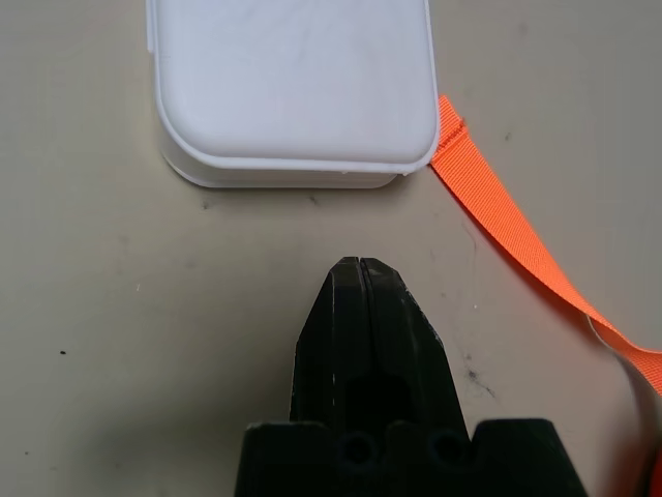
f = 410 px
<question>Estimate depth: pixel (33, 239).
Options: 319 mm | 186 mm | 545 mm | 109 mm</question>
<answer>109 mm</answer>
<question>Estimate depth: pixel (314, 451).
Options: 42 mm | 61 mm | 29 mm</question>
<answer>61 mm</answer>
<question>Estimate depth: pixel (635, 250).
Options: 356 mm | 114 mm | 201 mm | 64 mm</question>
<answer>201 mm</answer>
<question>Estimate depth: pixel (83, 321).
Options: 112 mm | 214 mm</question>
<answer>112 mm</answer>
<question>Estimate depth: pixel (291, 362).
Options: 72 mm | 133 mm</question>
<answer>133 mm</answer>
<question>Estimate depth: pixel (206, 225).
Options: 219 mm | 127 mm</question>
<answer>127 mm</answer>
